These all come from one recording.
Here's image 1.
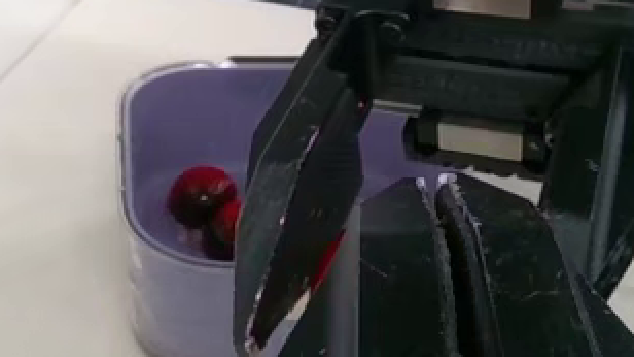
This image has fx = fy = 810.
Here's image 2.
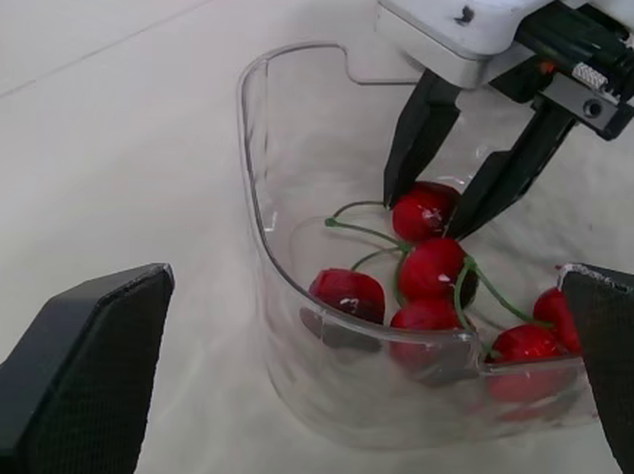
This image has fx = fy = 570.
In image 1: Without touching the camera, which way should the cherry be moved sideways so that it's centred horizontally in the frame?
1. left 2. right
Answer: 2
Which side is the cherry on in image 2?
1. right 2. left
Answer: 1
